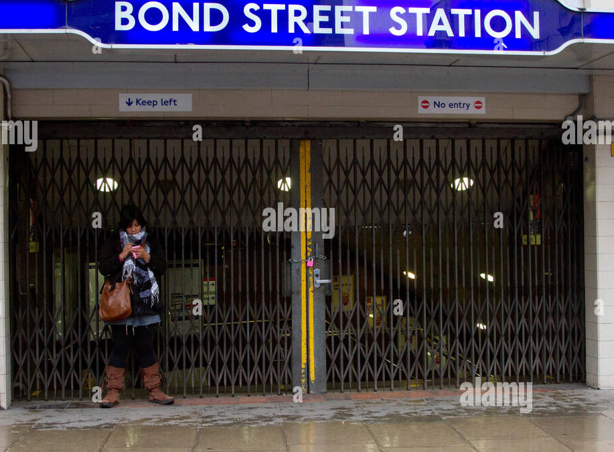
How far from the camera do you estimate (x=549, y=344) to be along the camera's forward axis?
8474 mm

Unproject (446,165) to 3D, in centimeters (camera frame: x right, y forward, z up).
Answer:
(154, 847, 66)

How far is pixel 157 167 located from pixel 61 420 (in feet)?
8.79

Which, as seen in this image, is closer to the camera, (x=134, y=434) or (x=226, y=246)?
(x=134, y=434)

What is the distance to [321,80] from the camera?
7748 mm

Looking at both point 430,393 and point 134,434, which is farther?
point 430,393

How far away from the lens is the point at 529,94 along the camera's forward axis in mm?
8188

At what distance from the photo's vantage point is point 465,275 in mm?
8522

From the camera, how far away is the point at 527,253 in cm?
883

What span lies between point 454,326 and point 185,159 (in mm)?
3460

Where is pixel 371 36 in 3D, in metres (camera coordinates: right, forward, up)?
(0.53, 6.43, 1.57)

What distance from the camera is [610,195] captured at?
26.7 feet

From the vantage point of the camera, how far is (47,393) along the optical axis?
25.8 ft

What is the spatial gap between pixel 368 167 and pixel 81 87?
3056 millimetres

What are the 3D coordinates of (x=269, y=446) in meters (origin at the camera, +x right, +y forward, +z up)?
(-0.31, 6.24, -1.81)

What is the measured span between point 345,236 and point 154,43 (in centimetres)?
347

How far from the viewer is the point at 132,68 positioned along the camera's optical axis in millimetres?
7574

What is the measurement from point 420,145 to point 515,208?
1.31m

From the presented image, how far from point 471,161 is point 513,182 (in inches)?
21.1

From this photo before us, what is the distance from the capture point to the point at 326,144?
848 cm
